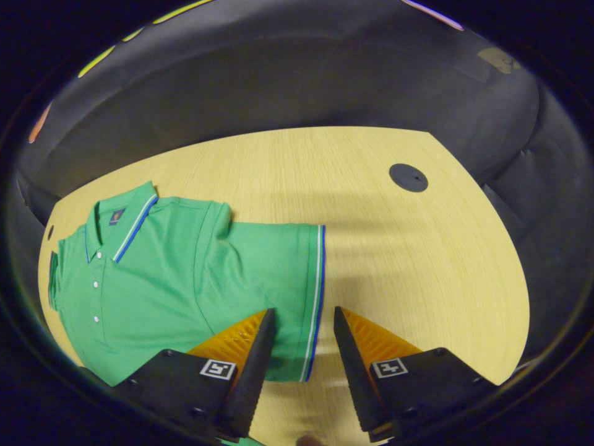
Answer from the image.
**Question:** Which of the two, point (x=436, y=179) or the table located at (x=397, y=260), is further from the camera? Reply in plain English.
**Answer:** Comparing point (x=436, y=179) with the table located at (x=397, y=260), the object at greater depth is point (x=436, y=179).

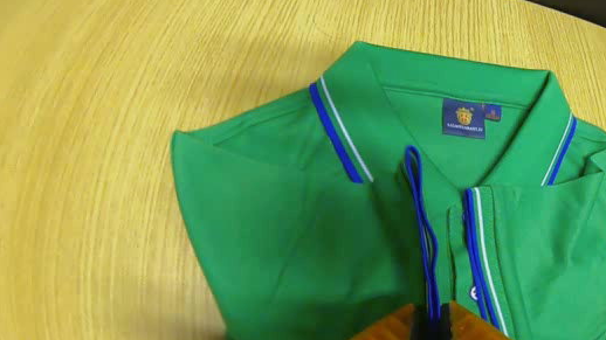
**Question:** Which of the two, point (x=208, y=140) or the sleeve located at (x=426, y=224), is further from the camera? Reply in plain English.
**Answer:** Comparing point (x=208, y=140) with the sleeve located at (x=426, y=224), the object at greater depth is point (x=208, y=140).

